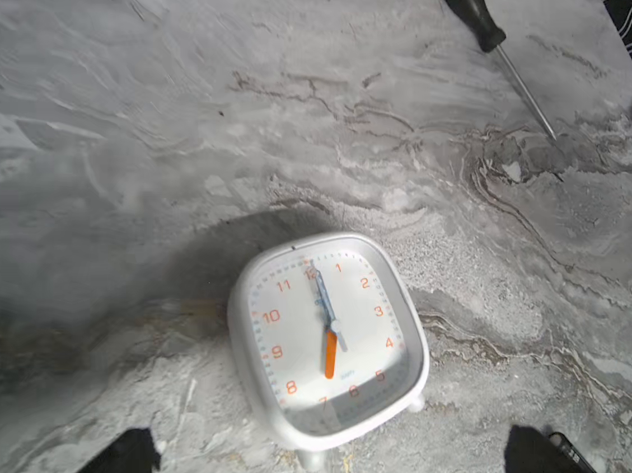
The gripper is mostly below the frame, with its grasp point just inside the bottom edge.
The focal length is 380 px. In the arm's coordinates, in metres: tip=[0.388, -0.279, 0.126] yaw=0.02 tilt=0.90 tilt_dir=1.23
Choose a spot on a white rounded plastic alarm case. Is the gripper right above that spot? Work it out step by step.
White rounded plastic alarm case: pixel (327, 338)
Going straight down, the gripper lands at: (244, 420)
Gap right in the image ≈ 0.031 m
Gap up in the image ≈ 0.036 m
Image right, in the arm's axes = (cos(yaw), sin(yaw)) = (cos(0.02), sin(0.02)) = (1.000, 0.020)
Image up, in the arm's axes = (-sin(yaw), cos(yaw)) = (-0.020, 1.000)
Move = gap right × image right + gap up × image up = 0.031 × (1.000, 0.020) + 0.036 × (-0.020, 1.000) = (0.030, 0.037) m
Goal = tip + move = (0.388, -0.279) + (0.030, 0.037) = (0.418, -0.242) m
Length of the move = √(0.030² + 0.037²) = 0.048 m
Lined up (within 0.02 m)? 0.048 ≥ 0.02, so no
